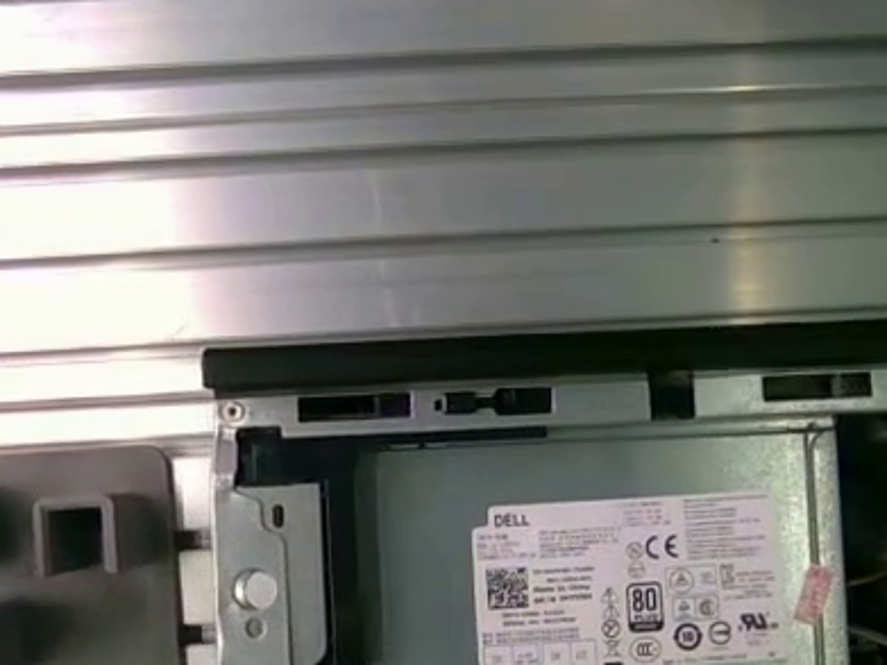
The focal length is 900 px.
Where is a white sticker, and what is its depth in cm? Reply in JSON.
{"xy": [611, 584], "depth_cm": 22.2}
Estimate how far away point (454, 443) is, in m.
0.221
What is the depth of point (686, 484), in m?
0.223
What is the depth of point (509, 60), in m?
0.386
